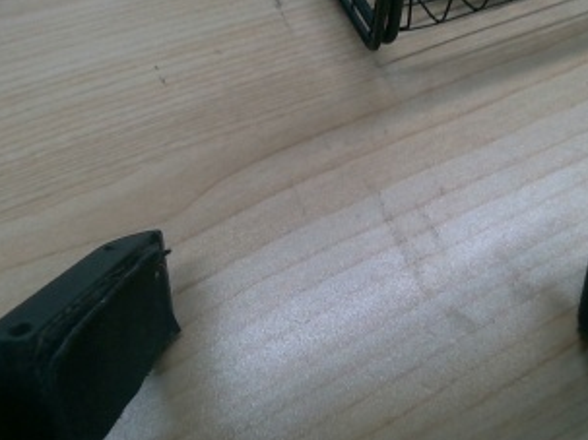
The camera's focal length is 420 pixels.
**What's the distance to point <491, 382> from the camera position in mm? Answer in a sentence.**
From where the picture was taken, point <491, 382> is about 85 millimeters away.

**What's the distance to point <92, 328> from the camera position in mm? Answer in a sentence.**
From where the picture was taken, point <92, 328> is about 63 millimeters away.

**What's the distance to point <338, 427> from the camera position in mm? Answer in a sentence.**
From where the picture was taken, point <338, 427> is about 85 millimeters away.

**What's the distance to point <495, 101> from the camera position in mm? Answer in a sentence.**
From where the picture was taken, point <495, 101> is about 115 millimeters away.

